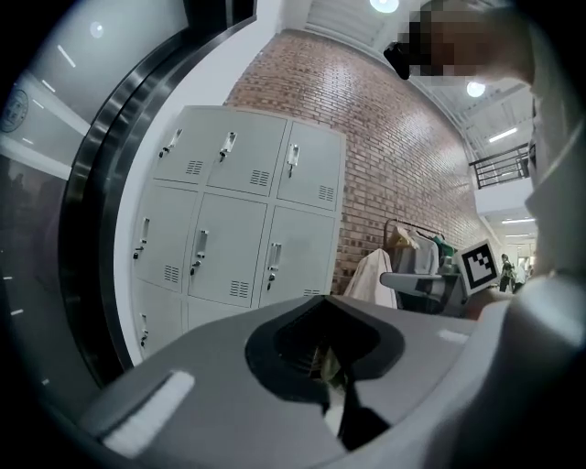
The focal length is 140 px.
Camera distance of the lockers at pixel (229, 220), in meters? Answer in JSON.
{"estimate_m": 0.46}

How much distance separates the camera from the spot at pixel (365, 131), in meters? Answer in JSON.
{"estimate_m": 1.05}

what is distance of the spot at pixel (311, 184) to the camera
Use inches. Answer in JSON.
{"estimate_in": 21}

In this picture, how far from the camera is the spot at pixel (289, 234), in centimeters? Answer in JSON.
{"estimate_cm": 50}

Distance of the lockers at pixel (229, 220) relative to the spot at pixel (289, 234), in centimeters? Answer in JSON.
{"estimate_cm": 22}

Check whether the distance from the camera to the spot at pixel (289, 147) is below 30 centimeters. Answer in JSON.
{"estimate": false}

